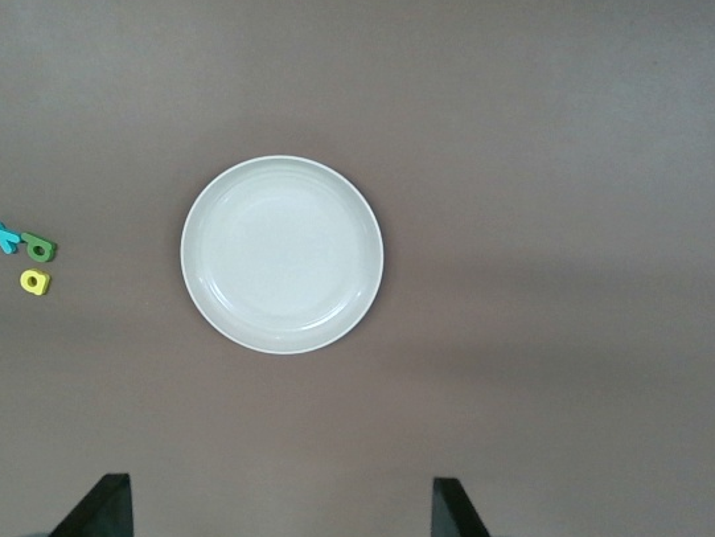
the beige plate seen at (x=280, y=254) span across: 20.1 cm
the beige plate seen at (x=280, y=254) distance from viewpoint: 52.2 cm
